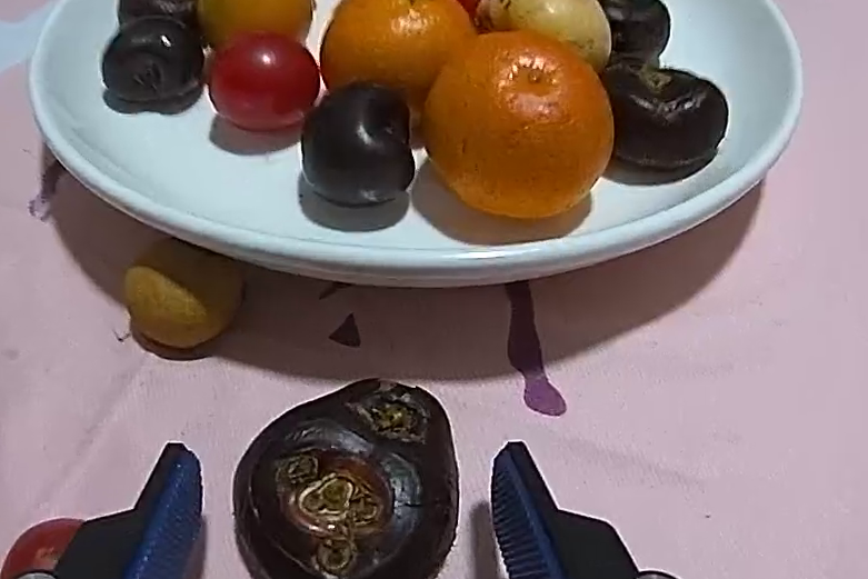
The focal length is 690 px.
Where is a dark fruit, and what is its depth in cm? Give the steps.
Position in the image: (347, 483)
Edge pixels: (233, 506), (456, 506)
Size in the image = 456 - 233 = 223 px
Physical size ≈ 4.1 cm
Distance = focal length × physical size / size in the image = 690 × 4.1 / 223 = 12.7 cm
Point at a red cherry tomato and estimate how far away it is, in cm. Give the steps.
Position in the image: (261, 78)
Edge pixels: (209, 81), (319, 81)
Size in the image = 319 - 209 = 110 px
Physical size ≈ 3.2 cm
Distance = focal length × physical size / size in the image = 690 × 3.2 / 110 = 20.1 cm
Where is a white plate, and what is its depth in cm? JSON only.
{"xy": [187, 173], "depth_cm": 19.3}
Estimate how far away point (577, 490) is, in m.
0.136
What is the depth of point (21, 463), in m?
0.148
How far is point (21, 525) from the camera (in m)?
0.137
